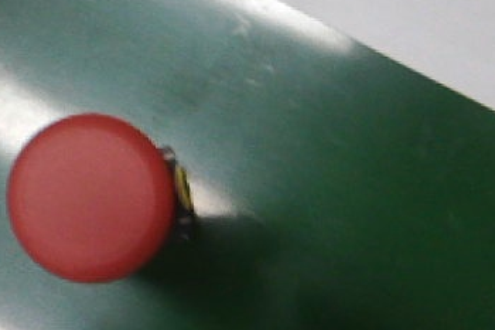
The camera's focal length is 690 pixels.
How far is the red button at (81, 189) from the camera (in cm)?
13.2
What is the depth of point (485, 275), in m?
0.23
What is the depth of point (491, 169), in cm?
22.5
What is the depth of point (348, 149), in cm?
22.7
